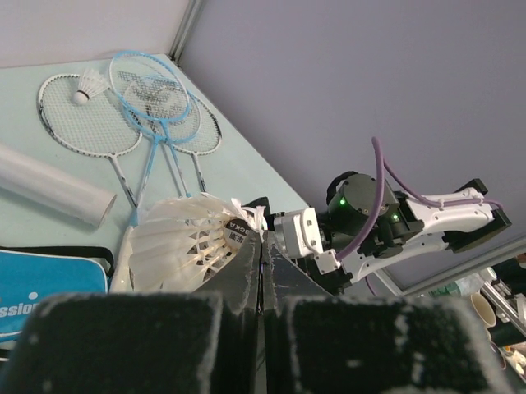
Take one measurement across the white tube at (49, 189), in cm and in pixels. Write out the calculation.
Real size ≈ 6.0 cm
Opposite edges: (43, 204), (58, 170)
Apparent size = √((58 − 43)² + (204 − 170)²) = 37 px
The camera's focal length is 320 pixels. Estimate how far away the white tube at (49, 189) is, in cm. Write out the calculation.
Depth = focal length × real size / apparent size = 320 × 6.0 / 37 = 51.9 cm
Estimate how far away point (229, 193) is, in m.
0.793
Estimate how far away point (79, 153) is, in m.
0.634
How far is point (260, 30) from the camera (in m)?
0.860
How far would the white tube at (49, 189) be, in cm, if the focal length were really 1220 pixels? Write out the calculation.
Depth = focal length × real size / apparent size = 1220 × 6.0 / 37 = 197.8 cm
